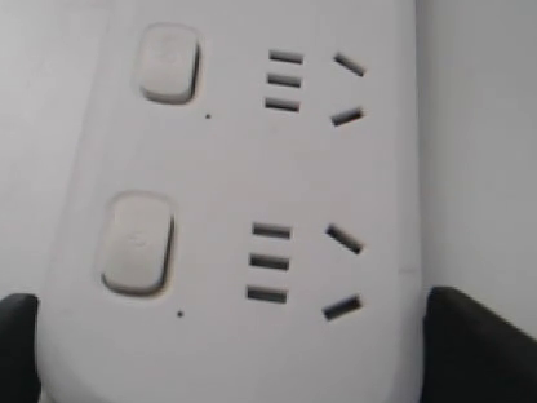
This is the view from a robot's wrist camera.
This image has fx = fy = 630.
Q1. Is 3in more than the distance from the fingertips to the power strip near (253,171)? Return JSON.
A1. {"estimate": true}

